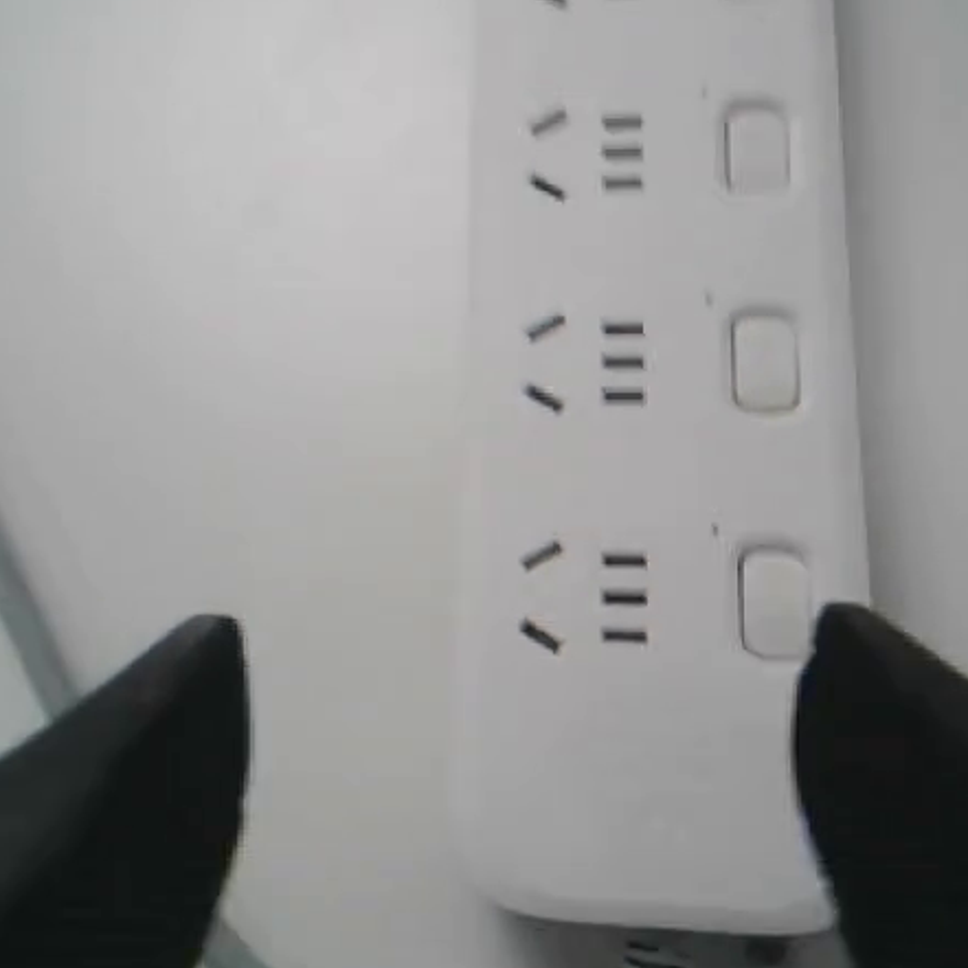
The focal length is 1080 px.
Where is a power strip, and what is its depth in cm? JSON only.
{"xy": [661, 492], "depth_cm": 17.6}
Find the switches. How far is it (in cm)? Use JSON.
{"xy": [767, 361], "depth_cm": 18.0}
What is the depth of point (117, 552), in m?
0.222
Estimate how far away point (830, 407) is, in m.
0.177
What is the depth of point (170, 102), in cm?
25.0
